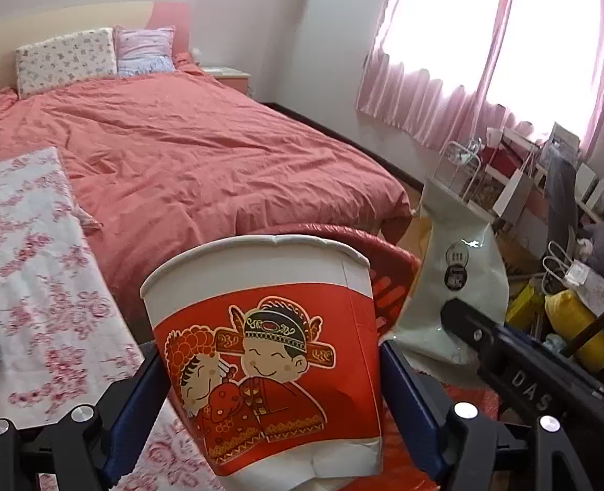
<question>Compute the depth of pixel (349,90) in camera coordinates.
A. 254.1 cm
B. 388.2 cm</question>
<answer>A. 254.1 cm</answer>
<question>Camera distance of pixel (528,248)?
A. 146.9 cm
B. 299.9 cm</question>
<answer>A. 146.9 cm</answer>
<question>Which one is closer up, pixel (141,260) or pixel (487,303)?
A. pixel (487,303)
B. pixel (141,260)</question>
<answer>A. pixel (487,303)</answer>
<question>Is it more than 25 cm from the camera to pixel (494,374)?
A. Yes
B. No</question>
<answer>B. No</answer>
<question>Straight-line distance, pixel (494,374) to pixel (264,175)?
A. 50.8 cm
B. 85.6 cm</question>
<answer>B. 85.6 cm</answer>
